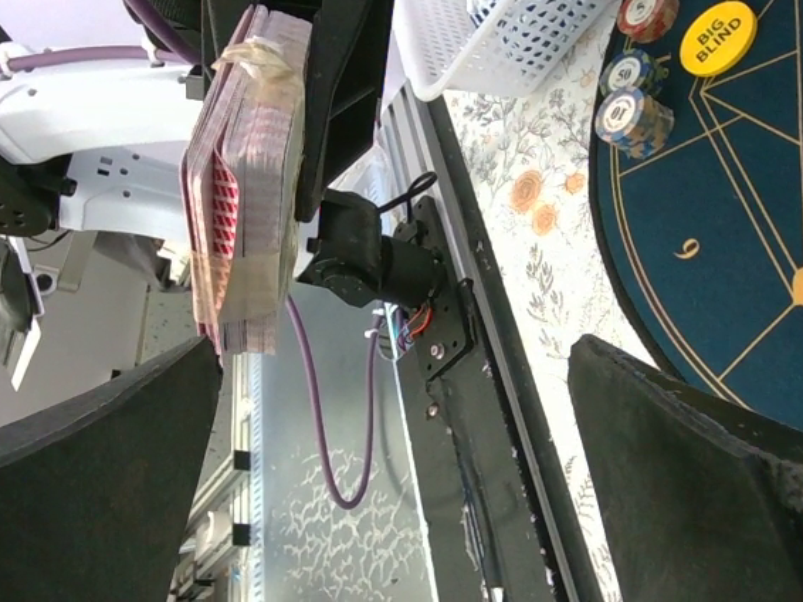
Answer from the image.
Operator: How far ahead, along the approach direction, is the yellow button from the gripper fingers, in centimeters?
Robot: 29.1 centimetres
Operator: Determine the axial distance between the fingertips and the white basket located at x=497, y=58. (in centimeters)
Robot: 38.0 centimetres
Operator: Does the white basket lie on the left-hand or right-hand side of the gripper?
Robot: right
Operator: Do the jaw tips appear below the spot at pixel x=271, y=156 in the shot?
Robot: yes
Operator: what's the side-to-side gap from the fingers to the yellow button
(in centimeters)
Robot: 21.3 centimetres to the right
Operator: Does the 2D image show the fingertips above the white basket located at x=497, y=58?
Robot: no
